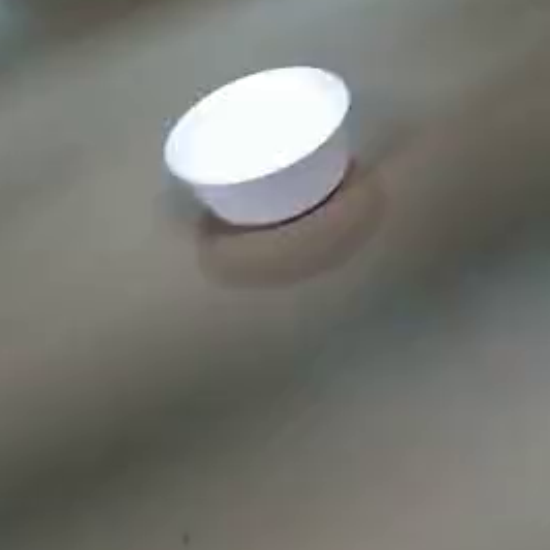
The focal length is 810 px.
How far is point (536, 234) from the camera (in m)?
0.44
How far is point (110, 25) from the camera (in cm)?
77.6
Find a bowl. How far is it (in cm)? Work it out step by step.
Position in the image: (261, 151)
Edge pixels: (164, 149), (346, 143)
Span in pixels = √((346 - 164)² + (149 - 143)²) = 182 px
True span ≈ 11.7 cm
Distance = focal length · true span / span in pixels = 810 · 11.7 / 182 = 52.1 cm
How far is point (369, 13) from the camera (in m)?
0.65
